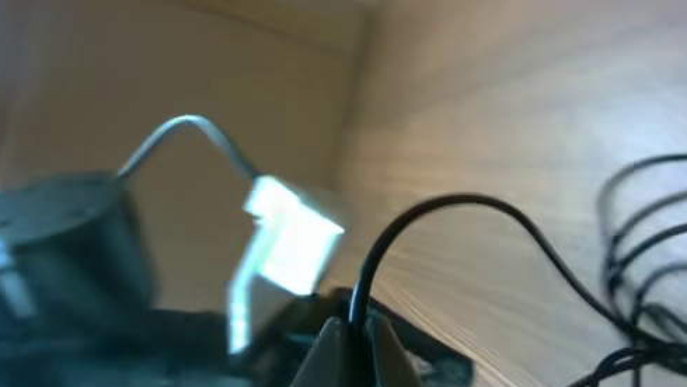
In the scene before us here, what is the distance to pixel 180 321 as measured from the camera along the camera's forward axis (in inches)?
8.81

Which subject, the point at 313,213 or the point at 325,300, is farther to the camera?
the point at 325,300

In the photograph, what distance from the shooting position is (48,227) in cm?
17.6

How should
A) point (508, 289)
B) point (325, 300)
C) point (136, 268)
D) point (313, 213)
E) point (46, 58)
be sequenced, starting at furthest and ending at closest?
point (46, 58)
point (508, 289)
point (325, 300)
point (136, 268)
point (313, 213)

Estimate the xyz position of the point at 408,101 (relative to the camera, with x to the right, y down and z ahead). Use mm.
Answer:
(100, -140, 684)

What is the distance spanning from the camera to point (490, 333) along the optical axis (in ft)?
1.38

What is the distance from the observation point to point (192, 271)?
2.930ft

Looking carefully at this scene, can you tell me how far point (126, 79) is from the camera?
836 mm

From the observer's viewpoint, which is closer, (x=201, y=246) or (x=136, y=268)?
(x=136, y=268)

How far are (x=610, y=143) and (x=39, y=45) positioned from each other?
0.89m

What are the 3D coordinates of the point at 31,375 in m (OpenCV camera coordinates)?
(-0.136, 0.079, 0.205)

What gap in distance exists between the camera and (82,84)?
0.82 metres

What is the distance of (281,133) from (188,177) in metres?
0.20

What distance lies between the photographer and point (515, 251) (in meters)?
0.41

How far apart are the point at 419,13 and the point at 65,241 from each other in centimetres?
65.3

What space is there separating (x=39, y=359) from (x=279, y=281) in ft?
0.37

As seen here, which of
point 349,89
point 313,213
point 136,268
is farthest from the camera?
point 349,89

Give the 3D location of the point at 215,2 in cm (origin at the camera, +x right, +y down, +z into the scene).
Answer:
(-24.7, -37.0, 86.8)

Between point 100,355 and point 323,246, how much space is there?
0.11 m

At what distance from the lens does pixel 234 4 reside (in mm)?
878

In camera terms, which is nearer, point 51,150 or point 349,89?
point 51,150

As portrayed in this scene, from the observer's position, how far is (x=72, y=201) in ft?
0.64

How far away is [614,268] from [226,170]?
0.72 metres
